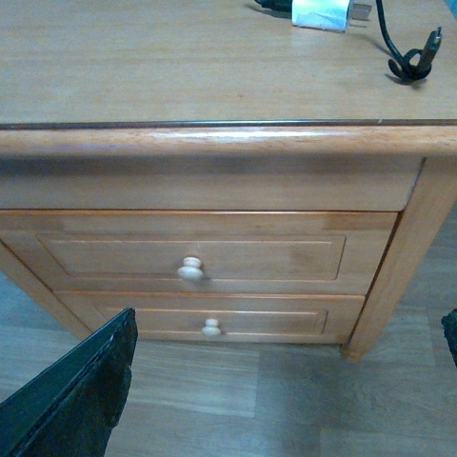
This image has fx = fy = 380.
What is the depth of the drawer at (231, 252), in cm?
37.7
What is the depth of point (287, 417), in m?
0.585
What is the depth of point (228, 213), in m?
0.319
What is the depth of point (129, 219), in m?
0.331
